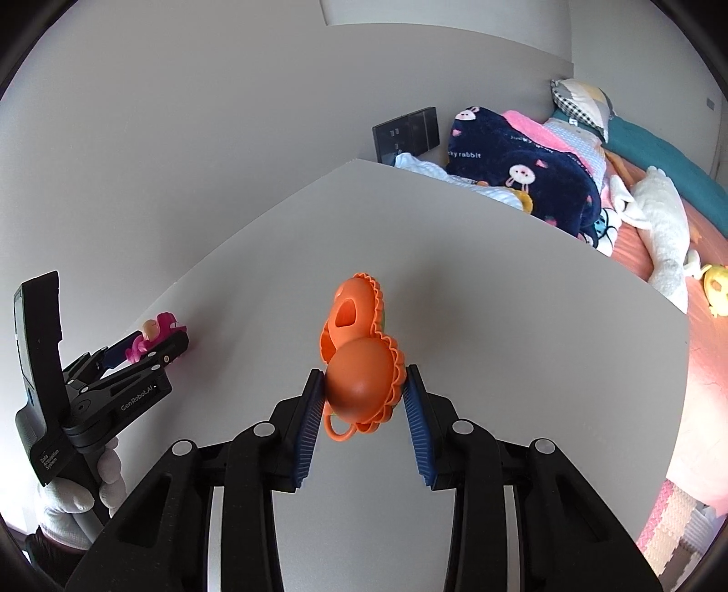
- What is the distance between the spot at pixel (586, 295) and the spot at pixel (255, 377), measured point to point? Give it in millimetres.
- 274 millimetres
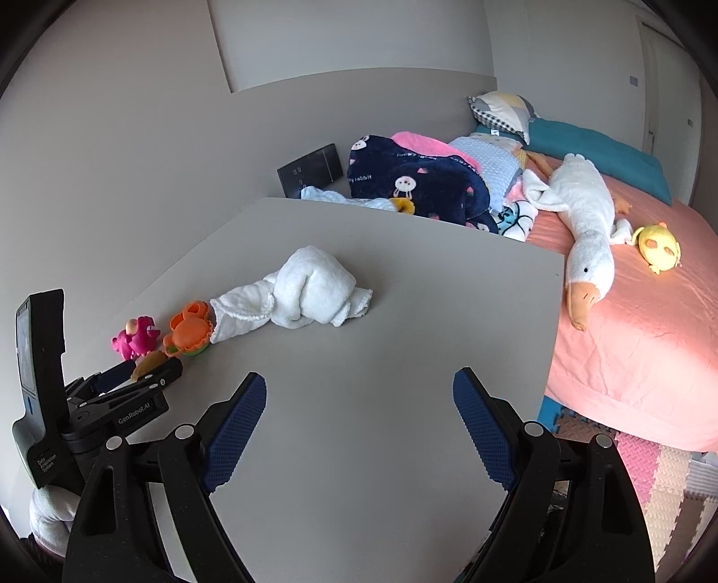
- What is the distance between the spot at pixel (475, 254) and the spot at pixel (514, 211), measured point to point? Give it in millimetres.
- 539 millimetres
